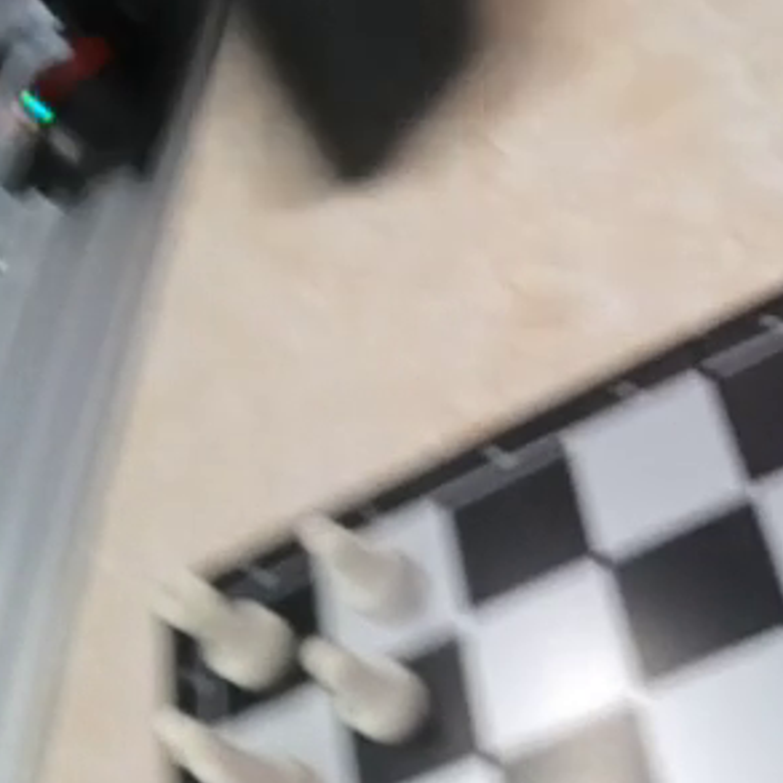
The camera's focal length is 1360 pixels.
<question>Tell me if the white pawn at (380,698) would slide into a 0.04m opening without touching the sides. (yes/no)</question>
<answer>yes</answer>
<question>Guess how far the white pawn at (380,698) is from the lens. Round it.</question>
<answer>0.26m</answer>
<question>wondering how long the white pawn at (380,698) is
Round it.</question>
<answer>0.03m</answer>
